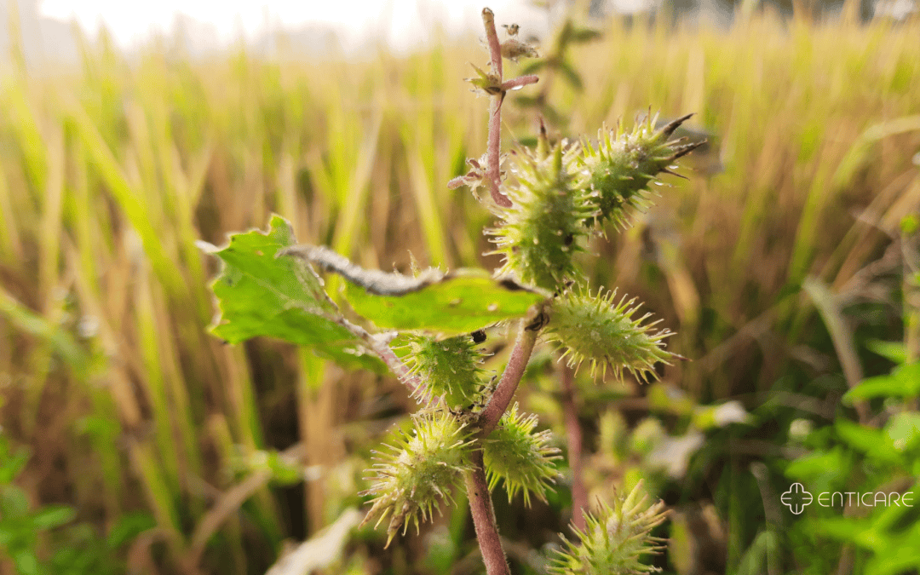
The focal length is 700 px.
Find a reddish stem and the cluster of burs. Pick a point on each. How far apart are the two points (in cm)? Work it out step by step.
Reddish stem: at (495, 115), depth ≈ 12.1 cm
Cluster of burs: at (572, 322), depth ≈ 11.9 cm
Difference in the image plane ≈ 3.8 cm
Depth difference = 12.1 - 11.9 = 0.2 cm
Total distance = √(difference in the image plane² + depth difference²) = √(3.8² + 0.2²) = 3.8 cm
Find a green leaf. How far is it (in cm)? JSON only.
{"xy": [426, 296], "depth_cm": 10.6}
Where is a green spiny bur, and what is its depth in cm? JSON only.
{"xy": [544, 218], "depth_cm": 10.6}
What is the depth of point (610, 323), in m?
0.121
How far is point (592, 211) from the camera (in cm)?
11.3
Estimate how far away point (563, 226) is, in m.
0.107
